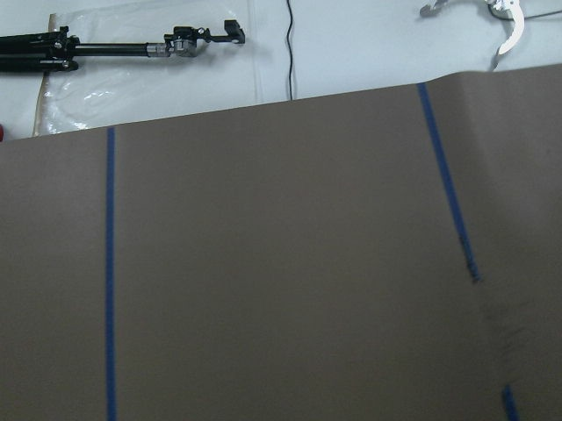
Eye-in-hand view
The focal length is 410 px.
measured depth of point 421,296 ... 43.4 centimetres
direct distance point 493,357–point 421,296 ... 8.9 centimetres
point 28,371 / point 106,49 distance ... 49.1 centimetres
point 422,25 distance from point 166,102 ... 42.8 centimetres
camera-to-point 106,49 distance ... 66.4 centimetres
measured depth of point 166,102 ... 65.2 centimetres
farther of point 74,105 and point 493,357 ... point 74,105
